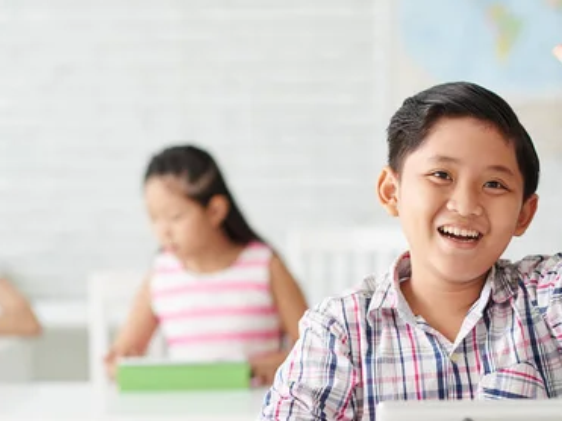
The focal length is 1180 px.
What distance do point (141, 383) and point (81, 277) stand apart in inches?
84.5

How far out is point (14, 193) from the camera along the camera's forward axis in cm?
415

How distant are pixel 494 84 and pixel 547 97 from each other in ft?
0.61

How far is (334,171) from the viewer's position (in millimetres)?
4102

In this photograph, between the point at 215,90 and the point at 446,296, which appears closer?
the point at 446,296

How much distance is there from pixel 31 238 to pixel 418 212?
122 inches

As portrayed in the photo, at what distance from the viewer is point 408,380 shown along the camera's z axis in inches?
50.0

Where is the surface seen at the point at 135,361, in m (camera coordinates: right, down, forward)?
(-0.26, 0.27, 2.09)

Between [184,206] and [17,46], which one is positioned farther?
[17,46]

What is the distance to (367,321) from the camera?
51.1 inches

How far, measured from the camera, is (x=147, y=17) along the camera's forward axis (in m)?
4.10

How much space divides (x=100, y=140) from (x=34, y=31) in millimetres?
442

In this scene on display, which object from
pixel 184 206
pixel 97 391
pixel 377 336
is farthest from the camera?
pixel 184 206

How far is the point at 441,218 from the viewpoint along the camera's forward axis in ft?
4.08

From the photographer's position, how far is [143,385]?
2.08 m

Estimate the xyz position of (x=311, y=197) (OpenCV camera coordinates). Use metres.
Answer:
(0.11, -0.04, 4.12)

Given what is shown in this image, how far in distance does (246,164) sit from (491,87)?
0.89m

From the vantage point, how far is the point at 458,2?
13.3 ft

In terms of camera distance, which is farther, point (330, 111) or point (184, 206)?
point (330, 111)

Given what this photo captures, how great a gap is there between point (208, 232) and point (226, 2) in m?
1.72

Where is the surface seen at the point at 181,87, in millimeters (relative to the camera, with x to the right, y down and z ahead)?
(-346, -428, 4109)

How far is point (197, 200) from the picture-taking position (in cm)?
252

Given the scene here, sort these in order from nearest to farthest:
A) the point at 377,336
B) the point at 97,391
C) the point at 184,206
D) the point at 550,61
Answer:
the point at 377,336 < the point at 97,391 < the point at 184,206 < the point at 550,61
